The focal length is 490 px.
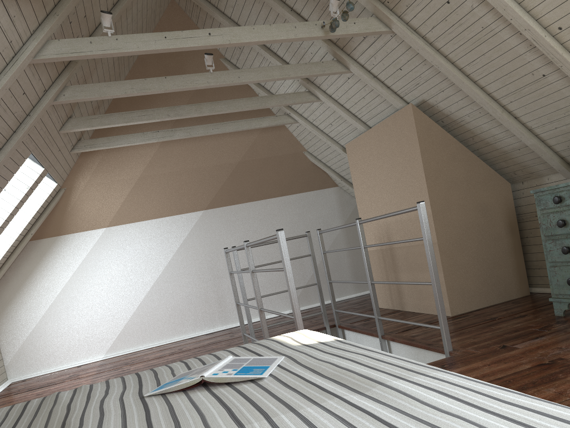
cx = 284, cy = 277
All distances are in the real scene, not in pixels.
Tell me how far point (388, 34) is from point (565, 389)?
2321mm

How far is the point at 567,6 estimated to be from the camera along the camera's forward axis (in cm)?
227

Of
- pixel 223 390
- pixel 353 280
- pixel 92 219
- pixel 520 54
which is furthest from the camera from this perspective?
pixel 353 280

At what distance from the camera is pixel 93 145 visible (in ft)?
13.6

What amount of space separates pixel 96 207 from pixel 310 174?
7.47ft

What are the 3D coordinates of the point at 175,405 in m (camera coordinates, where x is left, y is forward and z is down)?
(0.22, 0.98, 0.26)

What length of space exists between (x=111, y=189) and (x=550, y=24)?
12.5 ft

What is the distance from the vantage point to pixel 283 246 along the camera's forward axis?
93.9 inches

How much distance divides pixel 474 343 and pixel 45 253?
402 cm

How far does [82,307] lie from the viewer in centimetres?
489

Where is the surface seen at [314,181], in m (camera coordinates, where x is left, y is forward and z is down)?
(-0.33, 5.52, -1.08)

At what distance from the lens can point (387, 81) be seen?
11.4 ft

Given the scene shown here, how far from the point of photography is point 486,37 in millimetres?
2674

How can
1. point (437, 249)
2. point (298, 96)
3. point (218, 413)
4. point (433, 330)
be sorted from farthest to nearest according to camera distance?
point (298, 96)
point (437, 249)
point (433, 330)
point (218, 413)

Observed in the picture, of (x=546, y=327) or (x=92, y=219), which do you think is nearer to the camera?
(x=546, y=327)

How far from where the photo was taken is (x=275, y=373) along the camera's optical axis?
1.09 meters

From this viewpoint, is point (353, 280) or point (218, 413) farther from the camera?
point (353, 280)

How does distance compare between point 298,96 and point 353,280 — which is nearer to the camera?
point 298,96

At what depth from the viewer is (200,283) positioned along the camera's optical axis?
5.22m

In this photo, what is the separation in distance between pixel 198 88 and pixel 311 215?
101 inches

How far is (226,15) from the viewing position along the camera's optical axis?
3793mm

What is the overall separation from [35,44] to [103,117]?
1295mm

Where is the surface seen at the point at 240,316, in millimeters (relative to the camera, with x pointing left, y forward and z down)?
(356, 3890, 306)
